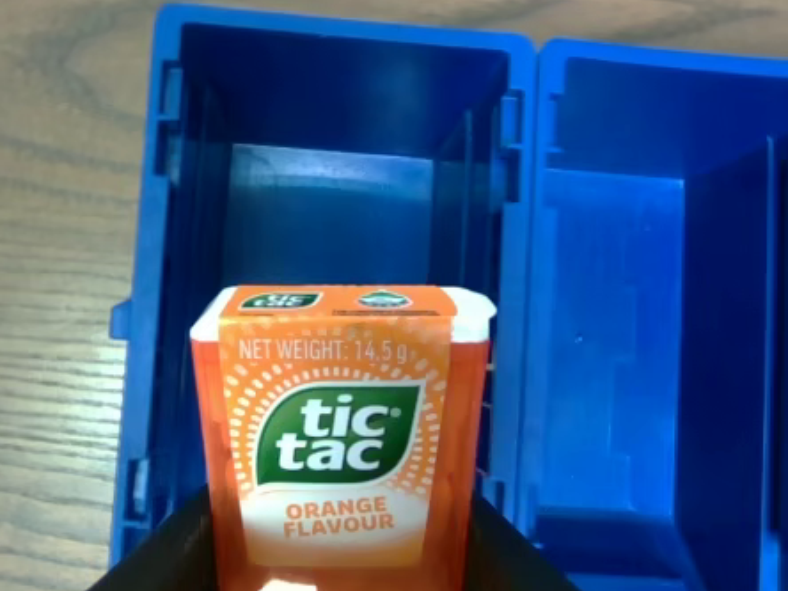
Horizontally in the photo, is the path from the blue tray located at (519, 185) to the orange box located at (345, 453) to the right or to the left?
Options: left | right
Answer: left
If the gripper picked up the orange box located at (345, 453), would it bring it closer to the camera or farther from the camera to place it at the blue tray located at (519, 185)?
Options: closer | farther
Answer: farther
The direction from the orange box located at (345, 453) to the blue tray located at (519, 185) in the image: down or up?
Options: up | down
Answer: up
